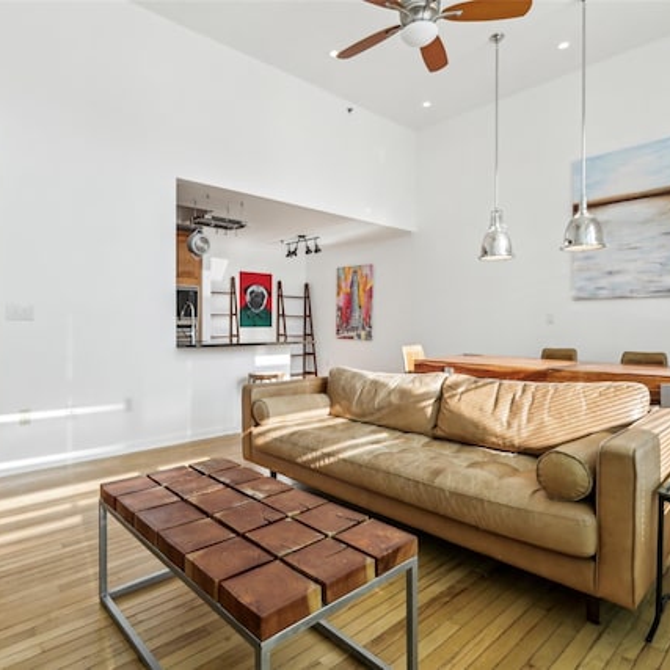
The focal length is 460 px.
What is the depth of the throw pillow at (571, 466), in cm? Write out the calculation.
Edge pixels: (546, 495), (615, 433)
Actual size ≈ 33.9 cm
Size in pixels = sqrt((615 - 546)^2 + (495 - 433)^2) = 93 px
Distance = focal length * actual size / size in pixels = 460 * 33.9 / 93 = 167.7 cm
